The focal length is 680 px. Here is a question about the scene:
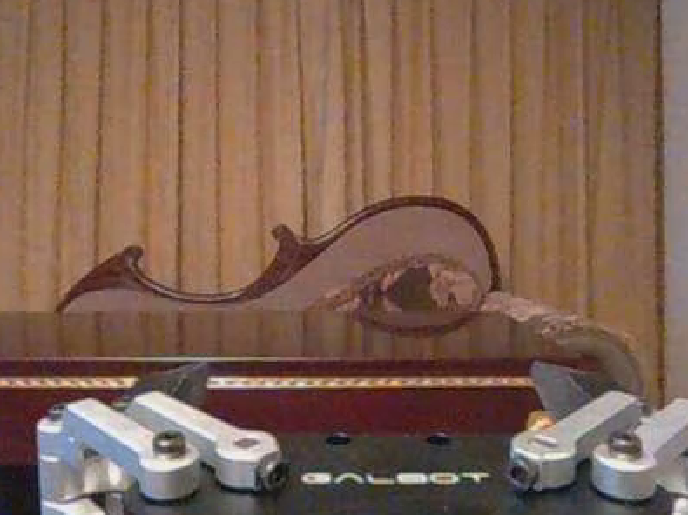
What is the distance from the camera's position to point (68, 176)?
304.8 cm

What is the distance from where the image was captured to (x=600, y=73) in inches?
122.84

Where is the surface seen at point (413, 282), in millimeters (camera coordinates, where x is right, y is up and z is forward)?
(234, -83, 2309)

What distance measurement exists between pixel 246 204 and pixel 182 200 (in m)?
0.29

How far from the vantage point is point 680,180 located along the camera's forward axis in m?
2.62

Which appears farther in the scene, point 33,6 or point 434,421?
point 33,6

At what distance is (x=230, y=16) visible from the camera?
3.03 metres

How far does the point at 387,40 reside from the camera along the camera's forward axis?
307.7 cm

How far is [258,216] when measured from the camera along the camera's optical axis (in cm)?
309.6

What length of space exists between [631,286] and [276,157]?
1744 mm

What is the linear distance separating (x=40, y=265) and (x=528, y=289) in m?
2.23

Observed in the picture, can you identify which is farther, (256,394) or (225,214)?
(225,214)

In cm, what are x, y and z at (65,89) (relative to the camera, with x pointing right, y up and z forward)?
(-126.2, 76.2, 302.2)

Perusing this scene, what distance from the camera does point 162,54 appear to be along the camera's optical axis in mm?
3027

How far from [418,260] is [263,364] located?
1431mm

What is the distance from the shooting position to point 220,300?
8.341ft

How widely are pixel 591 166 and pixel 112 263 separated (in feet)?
7.04

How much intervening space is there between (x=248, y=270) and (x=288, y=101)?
789mm

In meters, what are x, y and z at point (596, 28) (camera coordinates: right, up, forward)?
(1.177, 1.069, 3.113)

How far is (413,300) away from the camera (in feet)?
7.50

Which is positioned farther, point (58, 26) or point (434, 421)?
point (58, 26)
